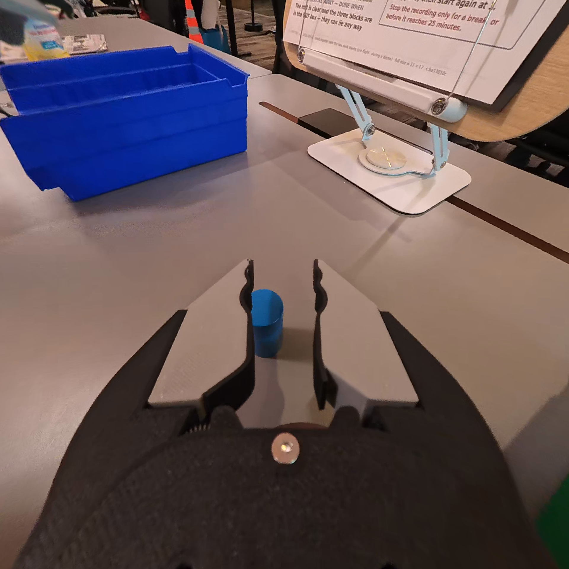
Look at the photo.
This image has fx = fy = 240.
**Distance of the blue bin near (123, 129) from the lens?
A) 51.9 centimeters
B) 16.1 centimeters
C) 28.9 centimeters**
C)

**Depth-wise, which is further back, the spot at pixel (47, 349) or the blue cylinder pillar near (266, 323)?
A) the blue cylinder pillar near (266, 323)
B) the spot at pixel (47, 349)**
B)

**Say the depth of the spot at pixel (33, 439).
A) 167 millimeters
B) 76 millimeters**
A)

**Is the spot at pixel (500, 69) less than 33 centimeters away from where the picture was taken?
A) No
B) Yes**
B)

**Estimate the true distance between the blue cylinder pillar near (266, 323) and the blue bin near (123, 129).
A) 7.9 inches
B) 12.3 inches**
B)

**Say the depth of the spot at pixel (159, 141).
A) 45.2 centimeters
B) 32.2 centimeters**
B)

